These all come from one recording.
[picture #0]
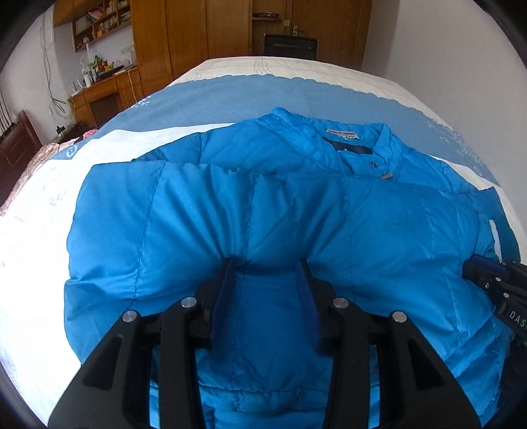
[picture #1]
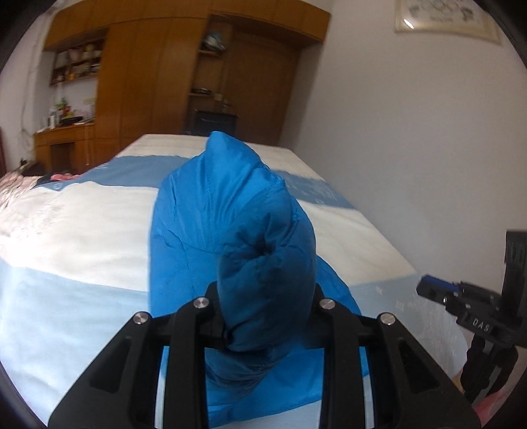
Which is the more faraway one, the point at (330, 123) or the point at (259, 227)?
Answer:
point at (330, 123)
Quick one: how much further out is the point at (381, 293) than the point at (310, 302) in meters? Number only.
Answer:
0.298
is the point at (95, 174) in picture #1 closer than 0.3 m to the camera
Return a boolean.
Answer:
false
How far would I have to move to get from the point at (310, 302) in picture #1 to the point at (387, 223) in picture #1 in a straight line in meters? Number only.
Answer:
1.259
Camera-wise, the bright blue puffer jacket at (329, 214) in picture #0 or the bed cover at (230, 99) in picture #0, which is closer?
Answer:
bright blue puffer jacket
